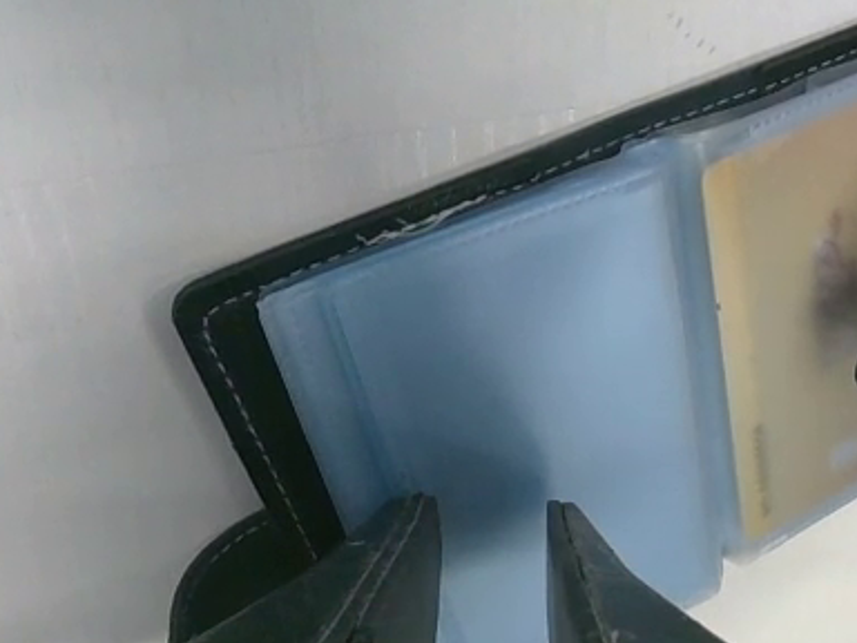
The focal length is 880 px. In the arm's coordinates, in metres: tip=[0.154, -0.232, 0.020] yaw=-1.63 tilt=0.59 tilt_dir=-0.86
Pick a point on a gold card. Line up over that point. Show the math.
Gold card: pixel (829, 215)
Going straight down, the gripper lands at: (471, 489)
Gap right in the picture ≈ 0.069 m
Gap up in the picture ≈ 0.042 m
Picture right, in the arm's axes = (cos(yaw), sin(yaw)) = (cos(-1.63), sin(-1.63)) = (-0.059, -0.998)
Picture up, in the arm's axes = (-sin(yaw), cos(yaw)) = (0.998, -0.059)
Move = gap right × picture right + gap up × picture up = 0.069 × (-0.059, -0.998) + 0.042 × (0.998, -0.059) = (0.038, -0.071) m
Goal = tip + move = (0.154, -0.232) + (0.038, -0.071) = (0.192, -0.303) m
Length of the move = √(0.038² + (-0.071)²) = 0.081 m
Lined up before moving (within 0.02 m)? 0.081 ≥ 0.02, so no
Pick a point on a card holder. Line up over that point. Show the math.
Card holder: pixel (496, 344)
Going straight down, the gripper lands at: (471, 489)
Gap right in the picture ≈ 0.004 m
Gap up in the picture ≈ 0.027 m
Picture right, in the arm's axes = (cos(yaw), sin(yaw)) = (cos(-1.63), sin(-1.63)) = (-0.059, -0.998)
Picture up, in the arm's axes = (-sin(yaw), cos(yaw)) = (0.998, -0.059)
Move = gap right × picture right + gap up × picture up = 0.004 × (-0.059, -0.998) + 0.027 × (0.998, -0.059) = (0.027, -0.006) m
Goal = tip + move = (0.154, -0.232) + (0.027, -0.006) = (0.181, -0.238) m
Length of the move = √(0.027² + (-0.006)²) = 0.028 m
Lined up before moving (within 0.02 m)? 0.028 ≥ 0.02, so no
